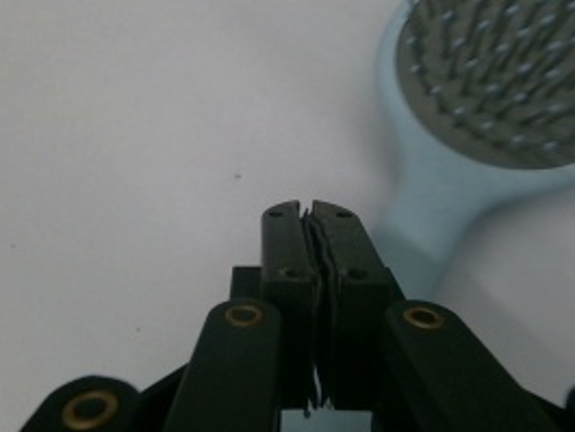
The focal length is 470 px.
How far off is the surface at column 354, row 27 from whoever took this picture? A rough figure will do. 15 centimeters from the camera.
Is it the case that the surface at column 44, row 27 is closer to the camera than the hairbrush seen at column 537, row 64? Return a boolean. false
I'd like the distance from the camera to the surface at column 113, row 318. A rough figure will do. It's about 14 centimeters away.
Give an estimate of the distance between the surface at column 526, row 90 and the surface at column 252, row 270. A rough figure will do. About 7 centimeters, straight-line.
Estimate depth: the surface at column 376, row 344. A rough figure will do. Its depth is about 8 centimeters.
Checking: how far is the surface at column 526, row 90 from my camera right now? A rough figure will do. 10 centimeters from the camera.
